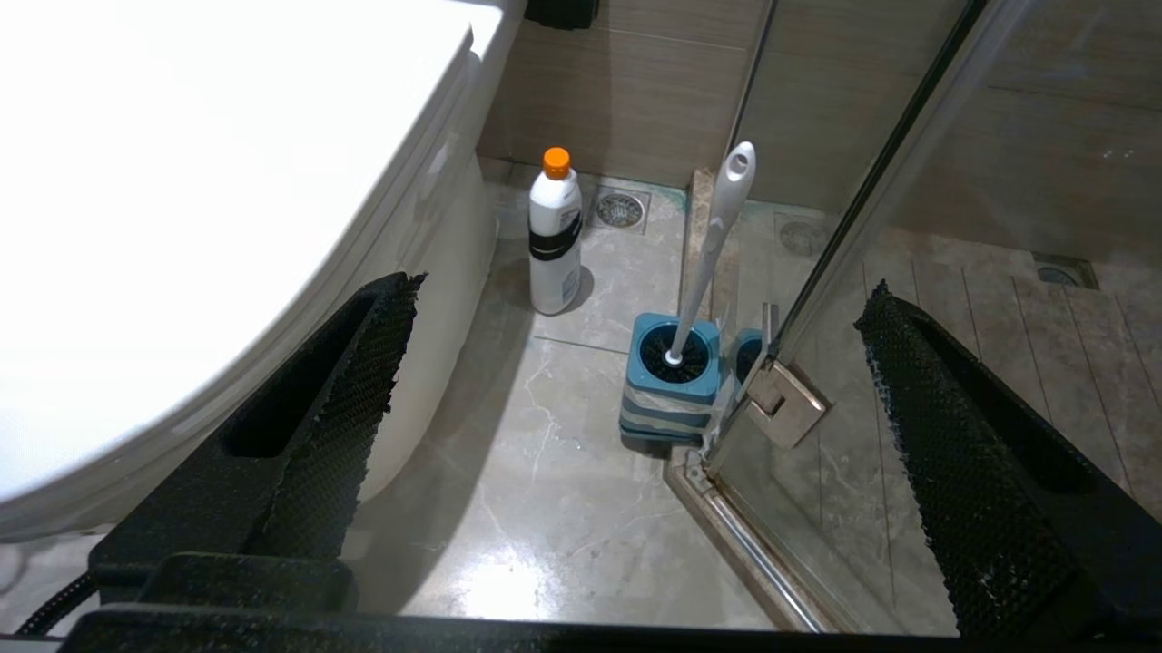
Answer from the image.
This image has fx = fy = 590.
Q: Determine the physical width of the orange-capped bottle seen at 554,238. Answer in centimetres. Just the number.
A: 7.0
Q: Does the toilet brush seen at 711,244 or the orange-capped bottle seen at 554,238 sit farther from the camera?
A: orange-capped bottle
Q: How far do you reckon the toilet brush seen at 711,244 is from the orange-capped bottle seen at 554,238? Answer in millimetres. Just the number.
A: 302
